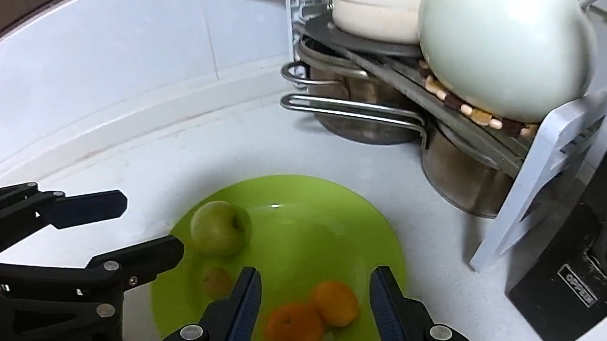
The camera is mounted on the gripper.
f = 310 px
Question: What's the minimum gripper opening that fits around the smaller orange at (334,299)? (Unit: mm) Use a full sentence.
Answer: The smaller orange at (334,299) measures 29 millimeters across.

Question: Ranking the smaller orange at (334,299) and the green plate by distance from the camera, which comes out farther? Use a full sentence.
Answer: Seen from the camera, of the smaller orange at (334,299) and the green plate the further one is the green plate.

